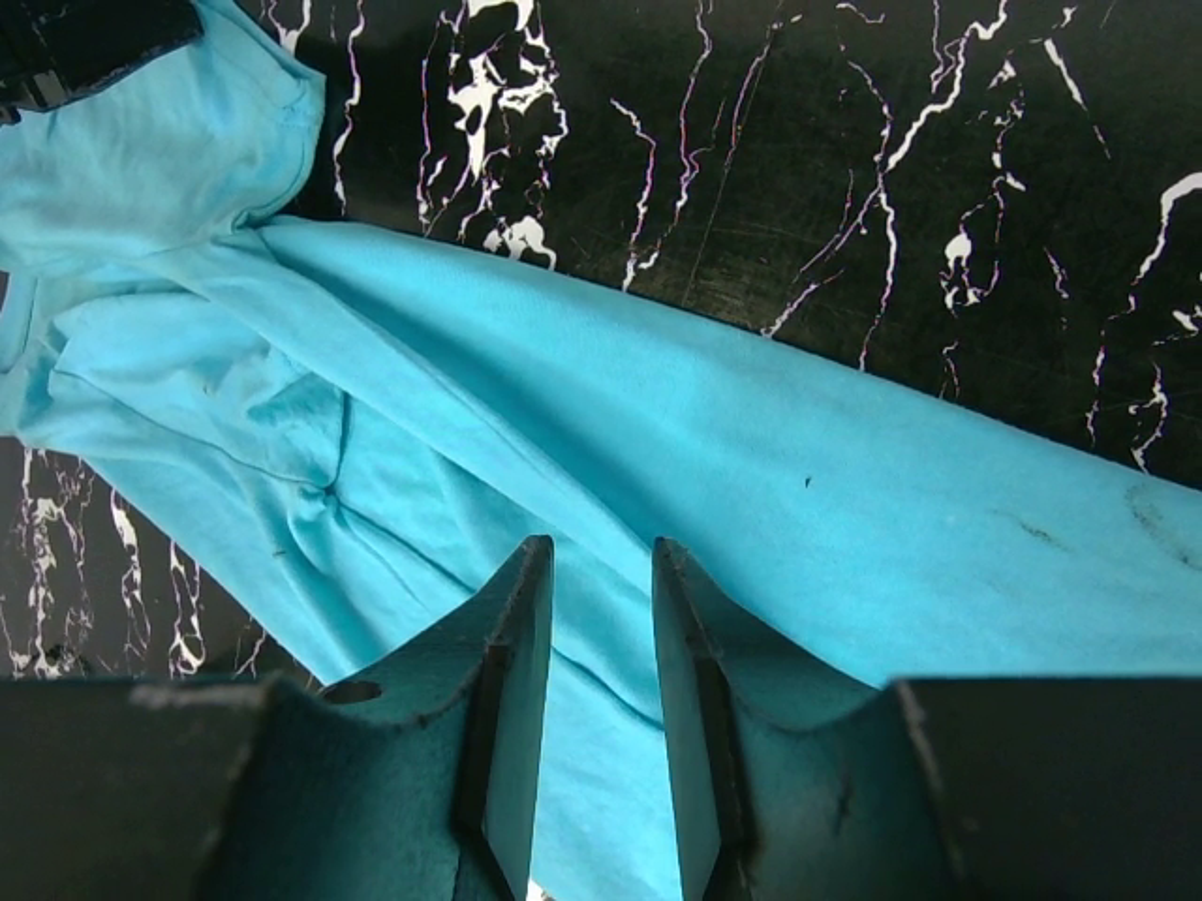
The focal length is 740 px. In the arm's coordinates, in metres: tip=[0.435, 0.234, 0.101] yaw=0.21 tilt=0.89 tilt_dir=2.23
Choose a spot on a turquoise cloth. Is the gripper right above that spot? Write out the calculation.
Turquoise cloth: pixel (320, 376)
Going straight down, the gripper lands at: (733, 498)
Gap right in the picture ≈ -0.163 m
Gap up in the picture ≈ 0.040 m
Picture right, in the arm's axes = (cos(yaw), sin(yaw)) = (cos(0.21), sin(0.21)) = (0.978, 0.208)
Picture up, in the arm's axes = (-sin(yaw), cos(yaw)) = (-0.208, 0.978)
Move = gap right × picture right + gap up × picture up = -0.163 × (0.978, 0.208) + 0.040 × (-0.208, 0.978) = (-0.168, 0.005) m
Goal = tip + move = (0.435, 0.234) + (-0.168, 0.005) = (0.267, 0.239) m
Distance to move = √((-0.168)² + 0.005²) = 0.168 m
Lined up (within 0.02 m)? 0.168 ≥ 0.02, so no
